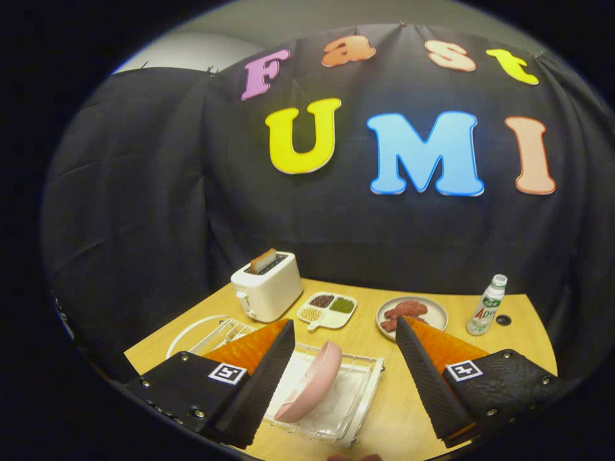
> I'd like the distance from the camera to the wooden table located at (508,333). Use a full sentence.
From the lens, the wooden table located at (508,333) is about 268 millimeters away.
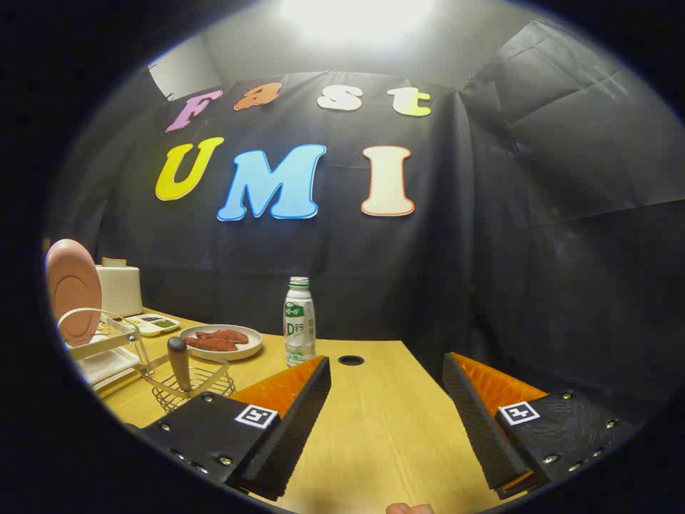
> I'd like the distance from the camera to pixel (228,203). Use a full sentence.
From the lens, pixel (228,203) is about 682 millimeters away.
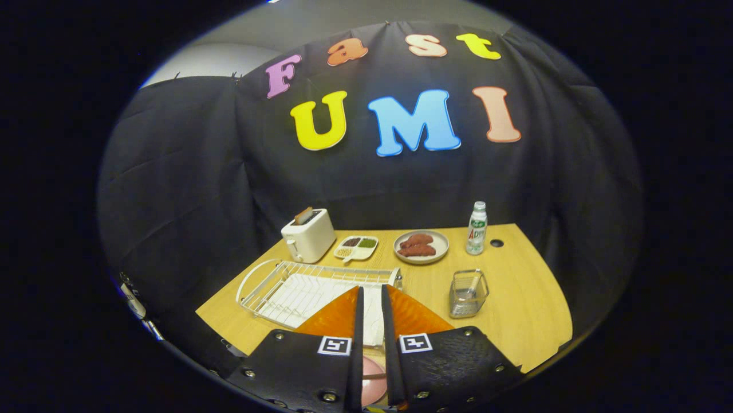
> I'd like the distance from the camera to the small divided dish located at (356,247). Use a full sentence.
From the lens, the small divided dish located at (356,247) is about 707 millimeters away.
